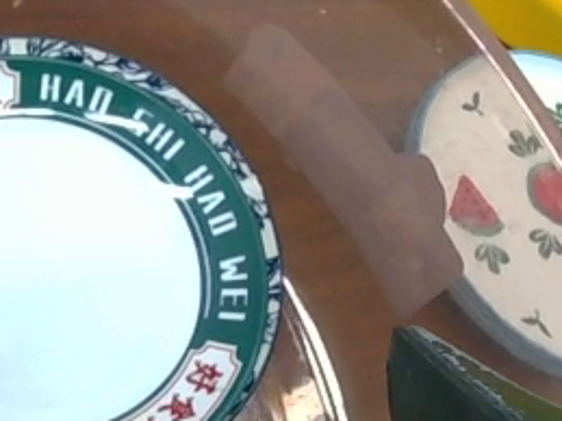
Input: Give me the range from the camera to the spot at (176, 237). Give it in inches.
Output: 15.6
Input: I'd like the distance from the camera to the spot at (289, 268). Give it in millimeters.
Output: 436
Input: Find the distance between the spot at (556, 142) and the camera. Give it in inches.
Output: 12.3
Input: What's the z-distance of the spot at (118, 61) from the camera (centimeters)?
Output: 41.2
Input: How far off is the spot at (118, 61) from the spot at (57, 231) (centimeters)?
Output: 9.2
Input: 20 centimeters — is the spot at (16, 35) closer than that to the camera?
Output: No
